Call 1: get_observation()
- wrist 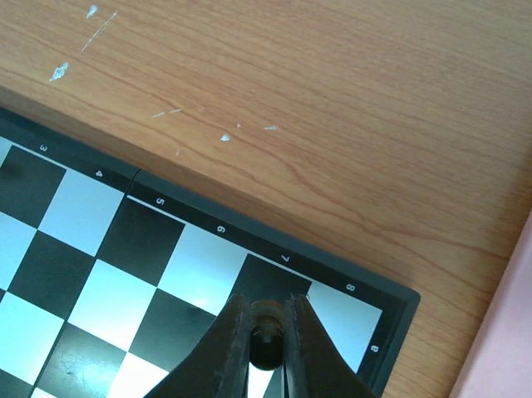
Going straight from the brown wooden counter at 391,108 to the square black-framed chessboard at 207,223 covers 11 cm.
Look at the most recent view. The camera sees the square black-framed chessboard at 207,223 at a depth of 15 cm.
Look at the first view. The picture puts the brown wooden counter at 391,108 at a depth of 17 cm.
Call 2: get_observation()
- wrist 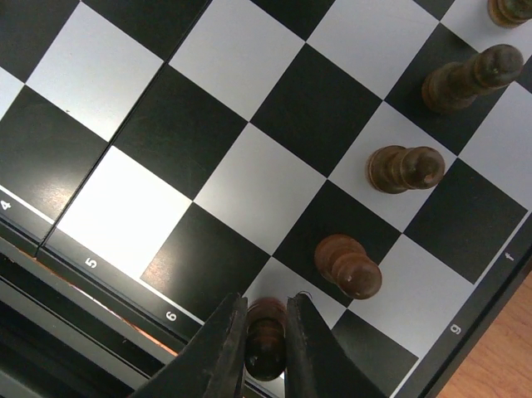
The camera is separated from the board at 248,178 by 11 cm.
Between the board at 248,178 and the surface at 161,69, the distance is 4 cm.
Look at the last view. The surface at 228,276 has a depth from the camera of 11 cm.
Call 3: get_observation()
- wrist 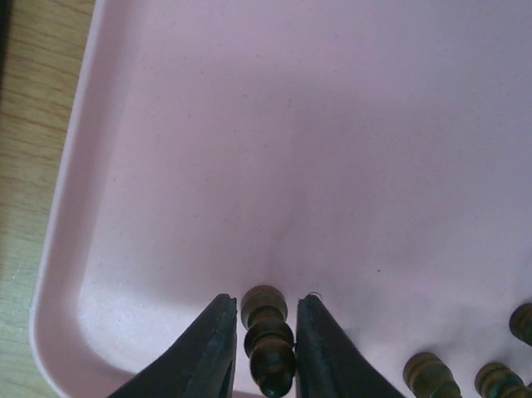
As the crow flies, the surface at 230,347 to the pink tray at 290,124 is 7 cm.
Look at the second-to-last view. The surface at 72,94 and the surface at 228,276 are 8 cm apart.
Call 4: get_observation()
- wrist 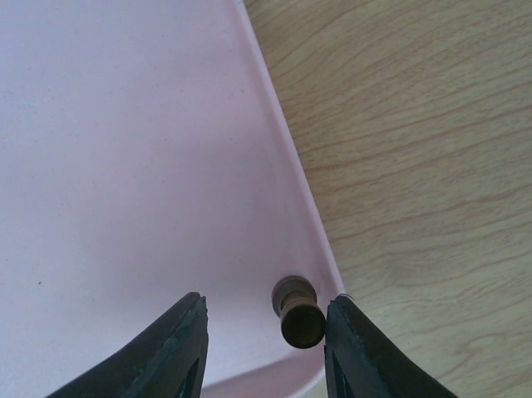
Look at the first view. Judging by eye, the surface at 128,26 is 18 cm from the camera.
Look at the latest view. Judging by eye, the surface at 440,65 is 13 cm from the camera.
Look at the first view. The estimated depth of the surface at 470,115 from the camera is 16 cm.
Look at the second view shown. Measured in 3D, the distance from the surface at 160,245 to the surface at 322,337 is 6 cm.
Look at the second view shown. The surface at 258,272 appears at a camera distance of 11 cm.
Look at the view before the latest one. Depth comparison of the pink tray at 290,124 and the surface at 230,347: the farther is the pink tray at 290,124.
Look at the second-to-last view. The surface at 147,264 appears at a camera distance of 11 cm.
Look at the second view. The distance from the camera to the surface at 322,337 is 7 cm.
